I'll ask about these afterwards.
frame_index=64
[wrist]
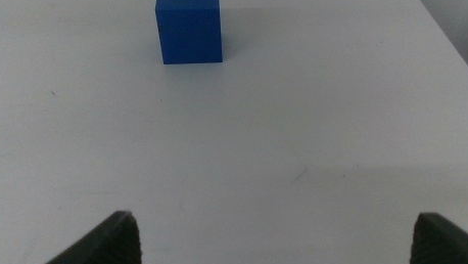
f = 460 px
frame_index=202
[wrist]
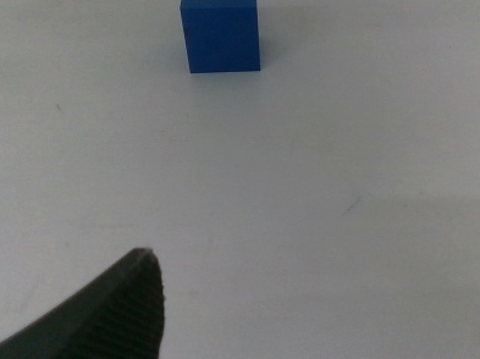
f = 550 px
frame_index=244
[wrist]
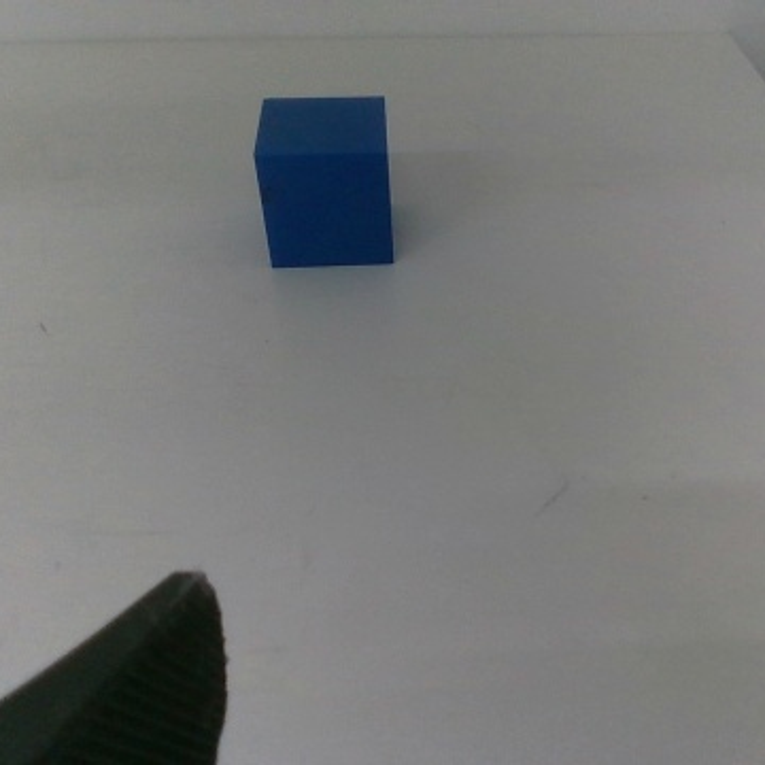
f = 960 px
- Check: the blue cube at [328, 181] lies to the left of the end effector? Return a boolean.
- true
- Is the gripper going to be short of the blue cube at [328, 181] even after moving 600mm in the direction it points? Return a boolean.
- false
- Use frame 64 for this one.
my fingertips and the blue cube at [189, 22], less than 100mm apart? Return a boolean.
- false
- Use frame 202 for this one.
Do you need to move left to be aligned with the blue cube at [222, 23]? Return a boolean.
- true
